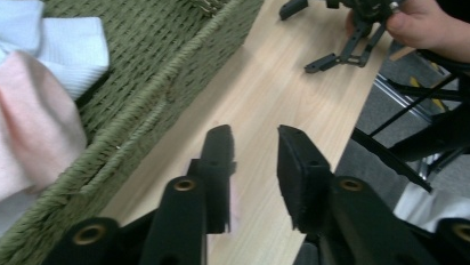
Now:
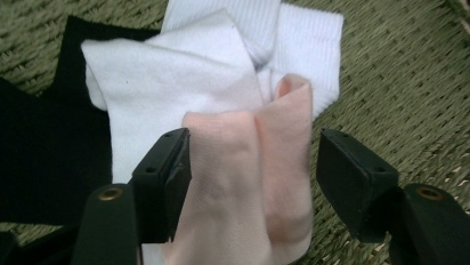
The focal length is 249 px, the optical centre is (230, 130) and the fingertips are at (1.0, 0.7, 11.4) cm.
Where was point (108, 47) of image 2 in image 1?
out of view
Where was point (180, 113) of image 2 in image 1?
out of view
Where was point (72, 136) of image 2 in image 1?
out of view
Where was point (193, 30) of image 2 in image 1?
out of view
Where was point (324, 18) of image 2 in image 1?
[84, 22]
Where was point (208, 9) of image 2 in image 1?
out of view
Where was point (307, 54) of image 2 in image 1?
[78, 47]
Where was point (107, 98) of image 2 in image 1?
out of view
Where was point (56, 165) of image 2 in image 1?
out of view
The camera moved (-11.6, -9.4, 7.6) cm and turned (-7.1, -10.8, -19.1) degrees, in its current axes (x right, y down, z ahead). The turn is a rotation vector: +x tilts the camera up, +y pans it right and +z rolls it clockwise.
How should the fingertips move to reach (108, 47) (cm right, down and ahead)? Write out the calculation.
Match in image 1: out of view, so can't triangulate
Depth ≈ 11.9 cm
Right of the camera = (x - centre x) × depth / focal length = (108 - 230) × 11.9 / 249 = -5.8 cm
Down from the camera = (y - centre y) × depth / focal length = (47 - 130) × 11.9 / 249 = -4.0 cm
From the fingertips = (right, down, depth) - fingertips = (-5.8, -4.0, 11.9) - (1.0, 0.7, 11.4) = (-6.8, -4.7, 0.5) cm
Would the fingertips close on that exact spot? no
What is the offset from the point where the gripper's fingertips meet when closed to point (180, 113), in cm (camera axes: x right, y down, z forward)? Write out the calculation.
Match in image 1: out of view, so can't triangulate
Depth ≈ 12.5 cm
Right of the camera = (x - centre x) × depth / focal length = (180 - 230) × 12.5 / 249 = -2.5 cm
Down from the camera = (y - centre y) × depth / focal length = (113 - 130) × 12.5 / 249 = -0.9 cm
From the fingertips = (right, down, depth) - fingertips = (-2.5, -0.9, 12.5) - (1.0, 0.7, 11.4) = (-3.5, -1.6, 1.1) cm
Would the fingertips close on that exact spot? no
